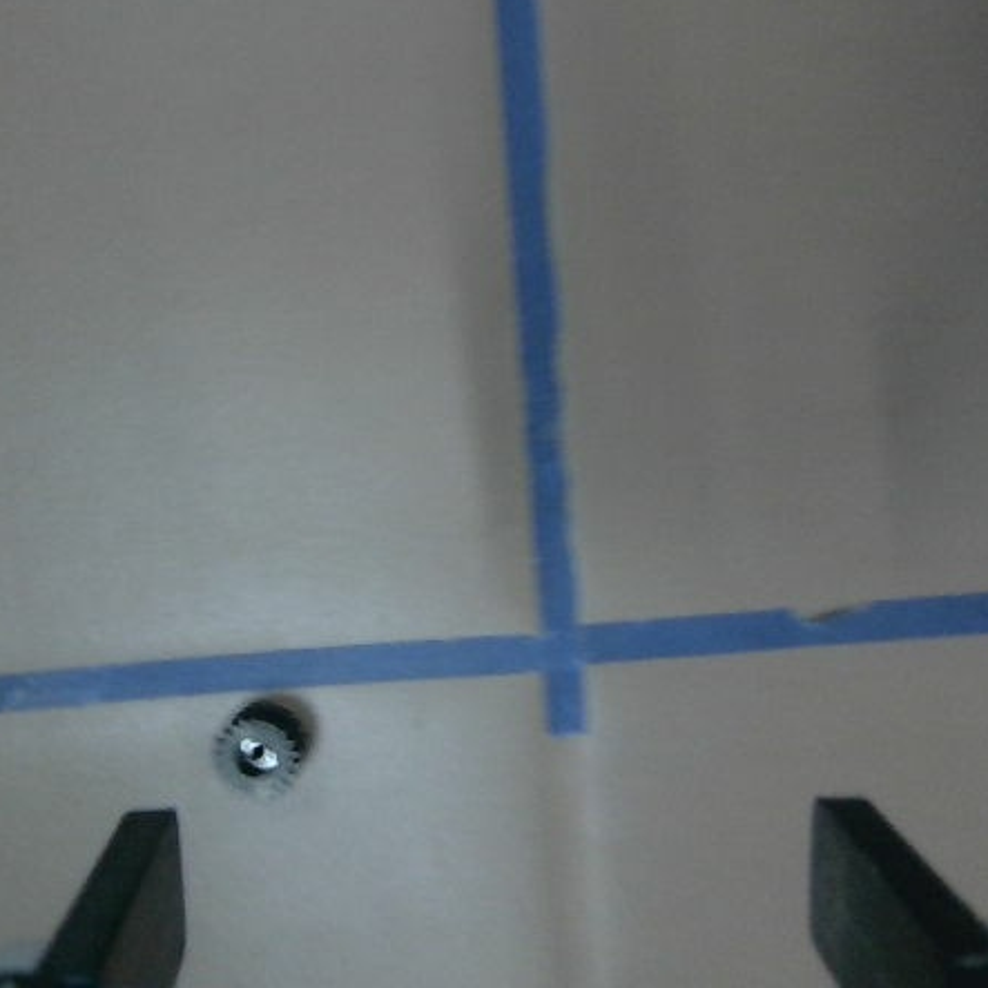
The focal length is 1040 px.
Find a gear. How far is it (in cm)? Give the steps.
Pixel: (262, 748)
Edge pixels: (233, 719), (292, 779)
Apparent size = sqrt((292 - 233)**2 + (779 - 719)**2) = 84 px
Physical size ~ 2.1 cm
Distance from the camera = focal length * physical size / apparent size = 1040 * 2.1 / 84 = 26.0 cm
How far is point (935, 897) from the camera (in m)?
0.116
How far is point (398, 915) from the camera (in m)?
0.263
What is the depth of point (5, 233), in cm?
25.1
